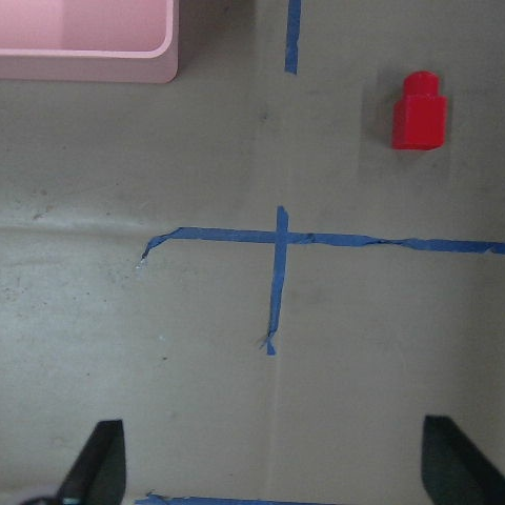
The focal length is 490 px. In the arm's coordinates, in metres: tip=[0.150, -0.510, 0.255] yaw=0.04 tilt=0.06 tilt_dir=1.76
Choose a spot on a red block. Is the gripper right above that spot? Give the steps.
Red block: at (419, 112)
Going straight down, the gripper lands at: (253, 310)
Offset right in the picture: about 0.127 m
Offset up in the picture: about 0.158 m
Picture right, in the arm's axes = (cos(yaw), sin(yaw)) = (cos(0.04), sin(0.04)) = (0.999, 0.040)
Picture up, in the arm's axes = (-sin(yaw), cos(yaw)) = (-0.040, 0.999)
Move = offset right * picture right + offset up * picture up = 0.127 * (0.999, 0.040) + 0.158 * (-0.040, 0.999) = (0.121, 0.163) m
New position = tip + move = (0.150, -0.510) + (0.121, 0.163) = (0.271, -0.347) m
Length of the move = sqrt(0.121^2 + 0.163^2) = 0.203 m
Lined up (within 0.02 m)? 0.203 >= 0.02, so no
